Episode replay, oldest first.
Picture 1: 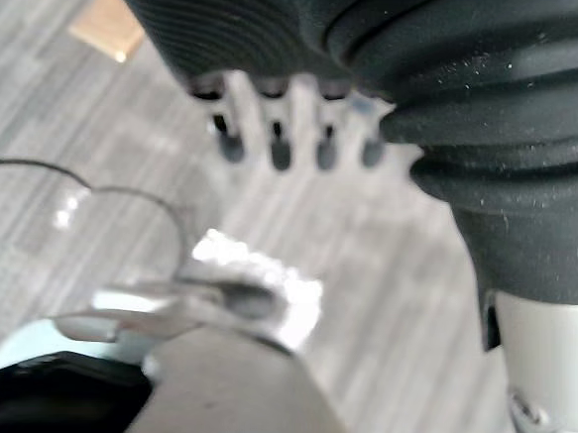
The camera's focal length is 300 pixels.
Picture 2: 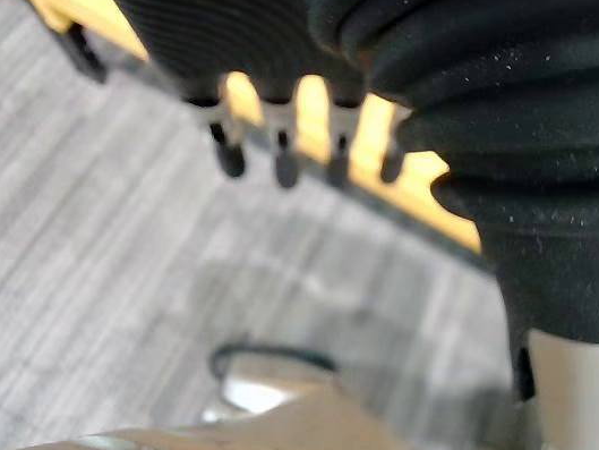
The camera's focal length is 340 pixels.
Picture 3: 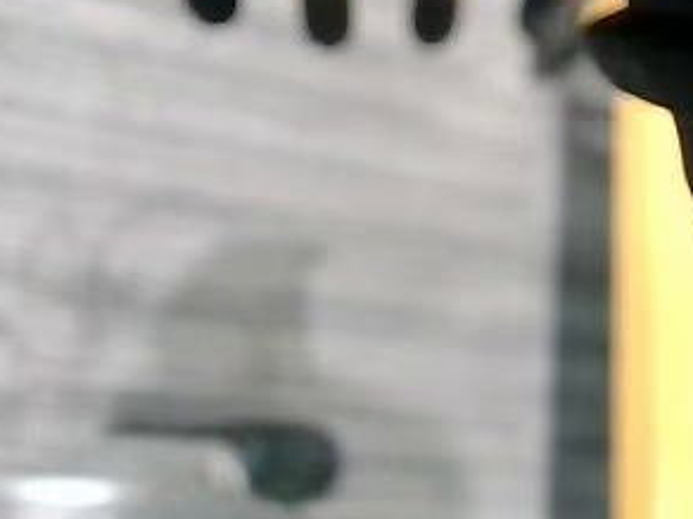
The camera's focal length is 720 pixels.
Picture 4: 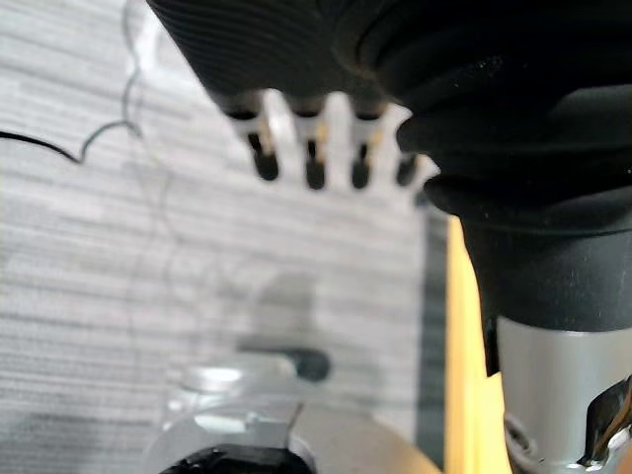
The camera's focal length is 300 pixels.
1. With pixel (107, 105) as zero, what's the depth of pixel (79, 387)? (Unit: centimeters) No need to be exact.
-9
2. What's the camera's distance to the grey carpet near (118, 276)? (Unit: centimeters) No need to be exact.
52
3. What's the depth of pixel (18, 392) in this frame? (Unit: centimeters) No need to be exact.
45
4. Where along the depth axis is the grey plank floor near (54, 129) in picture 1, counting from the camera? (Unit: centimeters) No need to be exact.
56
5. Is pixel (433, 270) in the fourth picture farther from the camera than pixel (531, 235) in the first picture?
Yes
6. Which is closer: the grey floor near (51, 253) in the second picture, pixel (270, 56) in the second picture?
pixel (270, 56) in the second picture
